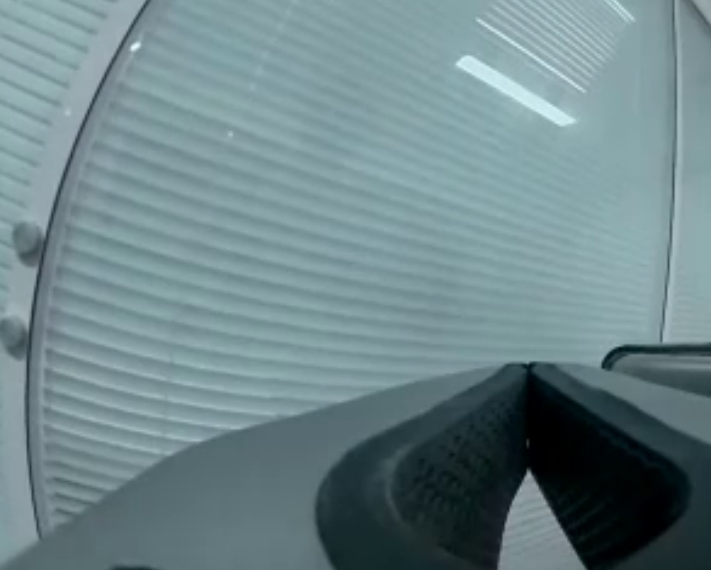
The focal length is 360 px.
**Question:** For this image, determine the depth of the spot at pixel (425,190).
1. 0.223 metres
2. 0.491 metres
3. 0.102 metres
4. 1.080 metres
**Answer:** 2.

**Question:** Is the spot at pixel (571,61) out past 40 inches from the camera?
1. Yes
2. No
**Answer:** 2.

